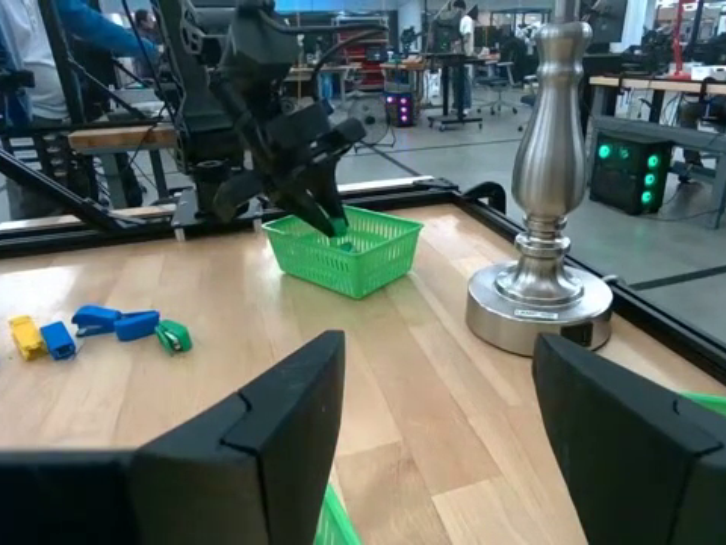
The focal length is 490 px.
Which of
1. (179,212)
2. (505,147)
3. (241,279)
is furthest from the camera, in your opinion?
(505,147)

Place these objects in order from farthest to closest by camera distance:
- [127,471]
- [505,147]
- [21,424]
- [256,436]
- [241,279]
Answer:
[505,147] → [241,279] → [21,424] → [256,436] → [127,471]

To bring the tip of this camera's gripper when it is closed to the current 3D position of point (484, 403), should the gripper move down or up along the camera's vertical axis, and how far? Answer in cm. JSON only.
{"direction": "down", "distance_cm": 7.4}

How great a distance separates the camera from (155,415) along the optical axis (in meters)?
0.359

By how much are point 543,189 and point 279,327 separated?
10.33 inches

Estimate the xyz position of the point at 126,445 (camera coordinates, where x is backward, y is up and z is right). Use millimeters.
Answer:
(-333, -114, -155)

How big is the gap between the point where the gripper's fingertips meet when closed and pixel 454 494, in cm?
20.0

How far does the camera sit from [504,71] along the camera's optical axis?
17.281 feet

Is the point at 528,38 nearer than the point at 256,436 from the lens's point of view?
No

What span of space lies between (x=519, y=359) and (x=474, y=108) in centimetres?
546.4

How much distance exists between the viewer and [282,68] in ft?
1.541

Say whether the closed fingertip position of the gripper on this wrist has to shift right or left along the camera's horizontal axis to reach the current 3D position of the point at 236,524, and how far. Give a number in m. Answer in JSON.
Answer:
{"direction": "left", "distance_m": 0.032}

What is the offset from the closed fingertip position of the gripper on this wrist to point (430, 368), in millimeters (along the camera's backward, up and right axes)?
(-279, -57, 35)

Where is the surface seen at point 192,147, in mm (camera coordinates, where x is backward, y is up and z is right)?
(-660, 163, -221)

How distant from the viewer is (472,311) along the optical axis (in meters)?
0.424

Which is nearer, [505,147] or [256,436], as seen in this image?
[256,436]

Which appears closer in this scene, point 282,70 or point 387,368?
point 387,368

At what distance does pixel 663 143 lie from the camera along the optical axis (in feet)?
9.077

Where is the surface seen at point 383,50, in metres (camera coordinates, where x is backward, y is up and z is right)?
(-4.733, 2.138, 0.204)

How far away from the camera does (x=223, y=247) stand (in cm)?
66.7

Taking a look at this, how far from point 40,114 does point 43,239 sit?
1.553 m

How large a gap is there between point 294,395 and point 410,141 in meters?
4.594

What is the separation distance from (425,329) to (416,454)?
0.499ft

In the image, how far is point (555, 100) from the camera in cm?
35.7

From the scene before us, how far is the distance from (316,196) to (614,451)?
48.9 centimetres

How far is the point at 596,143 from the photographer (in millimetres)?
3116

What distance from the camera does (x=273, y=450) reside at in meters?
0.064
